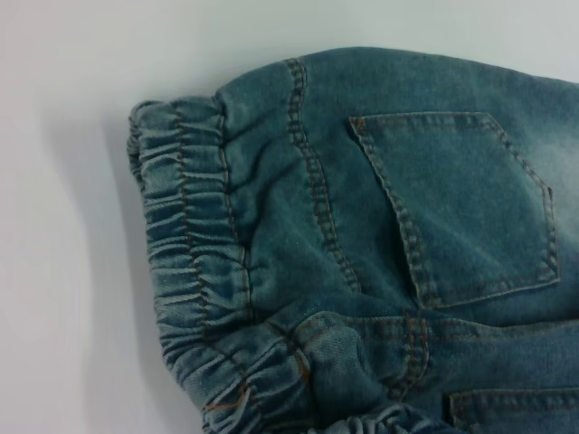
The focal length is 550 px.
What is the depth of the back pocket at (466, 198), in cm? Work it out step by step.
True size ≈ 11.4 cm
Endpoints: (434, 112), (502, 293)
Apparent size = sqrt((502 - 434)^2 + (293 - 112)^2) = 193 px
Distance = focal length * true size / apparent size = 550 * 11.4 / 193 = 32.5 cm
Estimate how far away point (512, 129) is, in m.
0.358
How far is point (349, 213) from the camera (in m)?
0.283
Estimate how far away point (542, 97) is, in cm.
37.8
